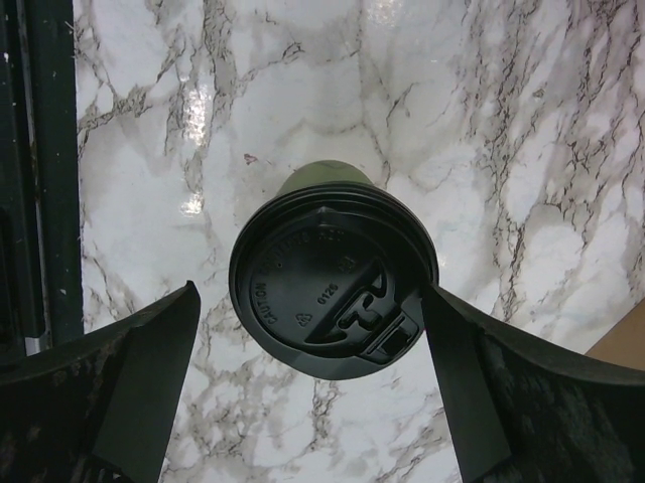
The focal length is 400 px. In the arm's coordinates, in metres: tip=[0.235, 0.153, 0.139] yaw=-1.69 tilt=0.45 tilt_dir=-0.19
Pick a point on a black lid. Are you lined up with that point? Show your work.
Black lid: at (333, 262)
Where the gripper would land: (309, 285)
Offset right in the picture ~ 0.009 m
Offset up in the picture ~ 0.010 m
Picture right, in the arm's axes = (cos(yaw), sin(yaw)) = (cos(-1.69), sin(-1.69)) = (-0.119, -0.993)
Picture up, in the arm's axes = (-sin(yaw), cos(yaw)) = (0.993, -0.119)
Move = offset right * picture right + offset up * picture up = 0.009 * (-0.119, -0.993) + 0.010 * (0.993, -0.119) = (0.009, -0.010) m
Target = tip + move = (0.235, 0.153) + (0.009, -0.010) = (0.244, 0.143) m
Length of the move = sqrt(0.009**2 + (-0.010)**2) = 0.013 m
Lined up (within 0.02 m)? 0.013 < 0.02, so yes
